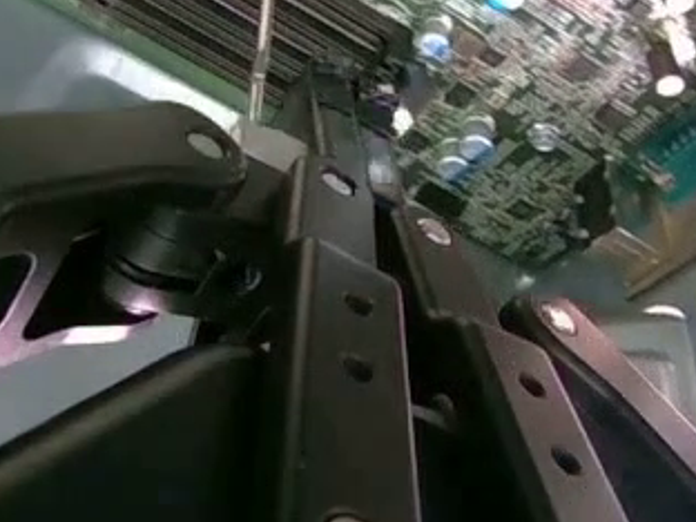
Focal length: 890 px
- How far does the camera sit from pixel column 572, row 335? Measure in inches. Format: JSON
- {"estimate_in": 4.7}
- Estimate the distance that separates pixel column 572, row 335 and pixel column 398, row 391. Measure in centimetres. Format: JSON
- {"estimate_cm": 4.4}
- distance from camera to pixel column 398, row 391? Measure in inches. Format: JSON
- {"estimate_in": 3.3}
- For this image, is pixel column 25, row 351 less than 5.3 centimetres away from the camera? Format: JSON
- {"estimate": false}
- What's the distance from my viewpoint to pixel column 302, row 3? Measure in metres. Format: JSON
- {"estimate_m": 0.204}
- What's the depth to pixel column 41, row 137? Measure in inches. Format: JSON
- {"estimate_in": 3.7}
